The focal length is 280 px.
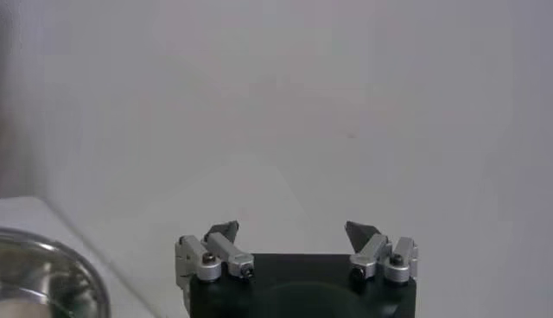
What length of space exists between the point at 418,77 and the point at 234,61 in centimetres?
26.7

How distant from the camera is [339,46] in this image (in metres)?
0.36

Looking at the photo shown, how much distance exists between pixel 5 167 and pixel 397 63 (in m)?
1.13

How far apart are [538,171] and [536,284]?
0.355ft

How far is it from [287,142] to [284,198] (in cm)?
8.1

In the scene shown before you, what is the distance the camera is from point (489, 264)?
0.935 feet

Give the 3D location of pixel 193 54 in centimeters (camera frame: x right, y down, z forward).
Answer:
(-14.7, -18.3, 48.5)

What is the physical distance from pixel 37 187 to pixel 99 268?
1.226 ft

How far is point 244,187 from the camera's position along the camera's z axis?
44.4 cm

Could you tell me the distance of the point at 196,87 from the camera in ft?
1.59

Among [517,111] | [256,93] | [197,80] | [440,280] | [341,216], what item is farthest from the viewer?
[197,80]

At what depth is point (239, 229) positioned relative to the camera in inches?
17.77

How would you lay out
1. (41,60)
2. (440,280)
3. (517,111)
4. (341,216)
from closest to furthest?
(517,111) < (440,280) < (341,216) < (41,60)

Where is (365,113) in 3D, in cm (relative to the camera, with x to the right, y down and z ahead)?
(10.6, -5.7, 34.6)

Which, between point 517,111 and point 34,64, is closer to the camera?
point 517,111

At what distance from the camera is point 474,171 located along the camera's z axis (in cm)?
29.0

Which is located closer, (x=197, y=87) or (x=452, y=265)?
(x=452, y=265)

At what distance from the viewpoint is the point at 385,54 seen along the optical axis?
334mm

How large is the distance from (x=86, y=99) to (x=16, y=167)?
0.41m

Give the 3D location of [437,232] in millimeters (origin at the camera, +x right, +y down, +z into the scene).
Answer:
(174, 79, 309)

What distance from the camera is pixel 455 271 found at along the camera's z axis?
0.30 m

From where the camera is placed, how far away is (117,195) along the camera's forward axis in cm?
60.6

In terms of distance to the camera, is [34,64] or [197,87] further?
[34,64]
